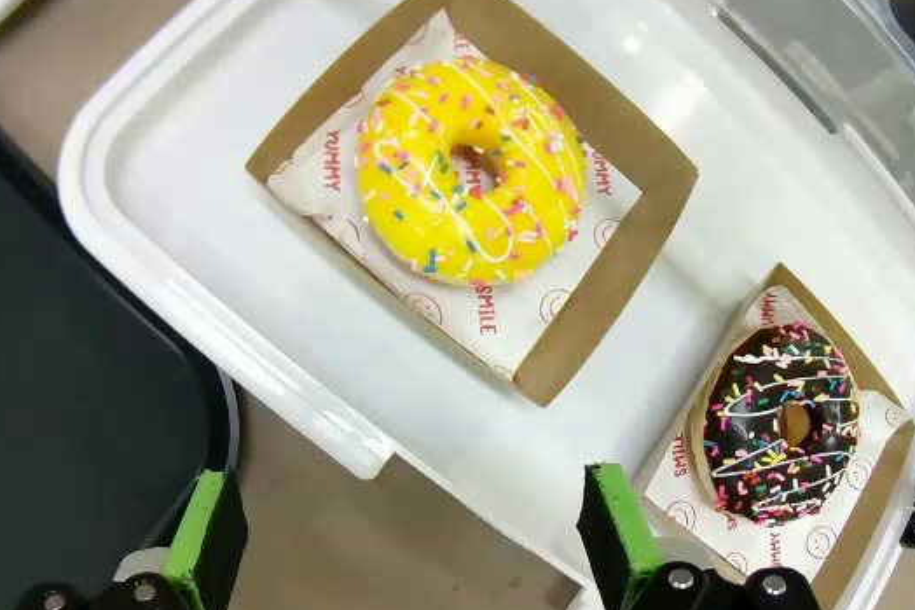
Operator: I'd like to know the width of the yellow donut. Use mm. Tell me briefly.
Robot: 88 millimeters wide.
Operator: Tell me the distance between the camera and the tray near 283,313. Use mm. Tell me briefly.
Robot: Looks like 239 millimeters.
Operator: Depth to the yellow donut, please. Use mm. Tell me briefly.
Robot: Maybe 227 millimeters.
